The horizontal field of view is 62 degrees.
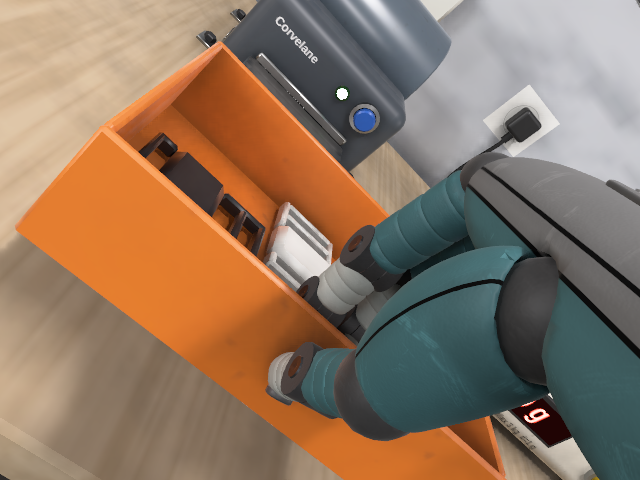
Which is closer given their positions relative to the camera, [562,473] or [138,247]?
[138,247]

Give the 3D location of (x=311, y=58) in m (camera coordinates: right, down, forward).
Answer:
(-0.007, -0.159, 0.470)

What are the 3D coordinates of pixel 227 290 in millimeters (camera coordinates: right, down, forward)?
(-24, 13, 140)

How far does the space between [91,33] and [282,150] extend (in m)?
0.214

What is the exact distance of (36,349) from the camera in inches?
8.21

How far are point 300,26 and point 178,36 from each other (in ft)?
0.357

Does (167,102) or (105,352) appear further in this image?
(105,352)

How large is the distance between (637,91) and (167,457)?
786mm

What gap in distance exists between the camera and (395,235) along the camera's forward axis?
0.432 ft

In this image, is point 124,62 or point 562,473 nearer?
point 124,62

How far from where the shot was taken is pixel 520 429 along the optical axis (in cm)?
47.2

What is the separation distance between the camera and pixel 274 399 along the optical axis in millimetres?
158

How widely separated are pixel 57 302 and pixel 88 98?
15.1 centimetres

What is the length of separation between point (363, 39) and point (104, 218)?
1.449ft

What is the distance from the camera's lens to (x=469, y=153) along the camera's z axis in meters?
0.818

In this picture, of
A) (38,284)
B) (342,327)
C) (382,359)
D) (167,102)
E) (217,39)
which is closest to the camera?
(382,359)

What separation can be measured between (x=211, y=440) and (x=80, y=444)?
6.2cm

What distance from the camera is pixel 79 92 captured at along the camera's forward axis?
321 millimetres

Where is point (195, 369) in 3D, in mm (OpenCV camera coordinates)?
(-61, 64, 263)

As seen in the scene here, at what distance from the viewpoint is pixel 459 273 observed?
81 mm

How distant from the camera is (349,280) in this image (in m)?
0.142

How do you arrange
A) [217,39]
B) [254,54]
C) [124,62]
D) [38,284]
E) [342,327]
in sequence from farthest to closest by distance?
[217,39] > [254,54] > [124,62] > [38,284] > [342,327]

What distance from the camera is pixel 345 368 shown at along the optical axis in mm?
105
